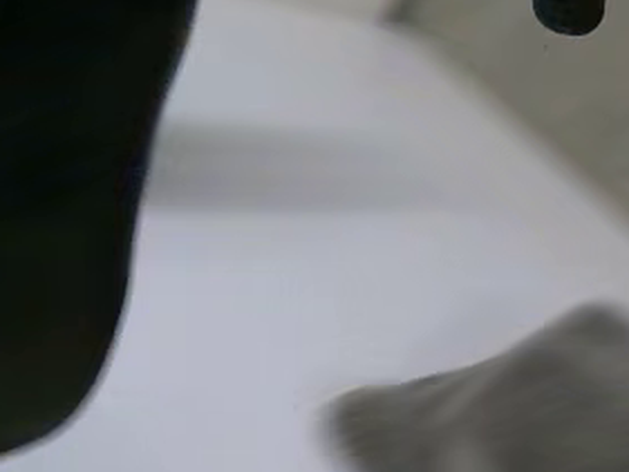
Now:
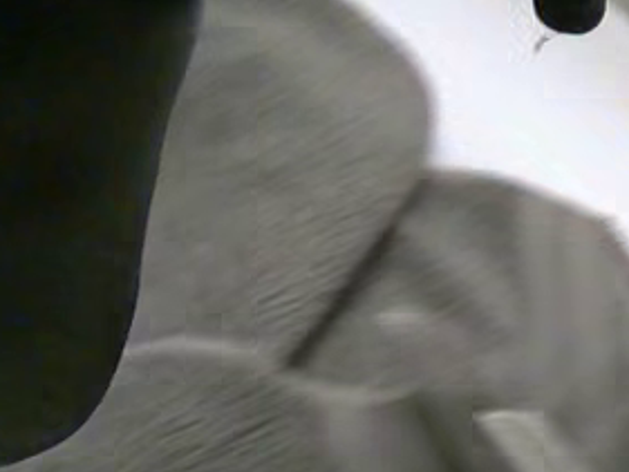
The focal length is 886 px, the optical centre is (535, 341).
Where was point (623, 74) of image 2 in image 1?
[603, 271]
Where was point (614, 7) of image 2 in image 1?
[597, 197]
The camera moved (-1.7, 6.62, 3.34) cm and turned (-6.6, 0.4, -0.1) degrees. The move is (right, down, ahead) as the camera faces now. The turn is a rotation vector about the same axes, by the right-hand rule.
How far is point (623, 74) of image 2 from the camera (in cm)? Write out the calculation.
In image 1: (603, 271)
Lens distortion: small
Without the rotation = (603, 271) rotated by (6.6, -0.4, 0.1) degrees = (598, 167)
Shift in y = 167 - 74 = 93 px
Pixels from centre = 167 - 341 = -174 px
Depth = (focal length × move down - pixels from centre × move ahead) / shift = (886 × 6.62 - (-174) × 3.34) / 93 = (5865.32 - (-581.16)) / 93 = 6446.48 / 93 = 69.3 cm
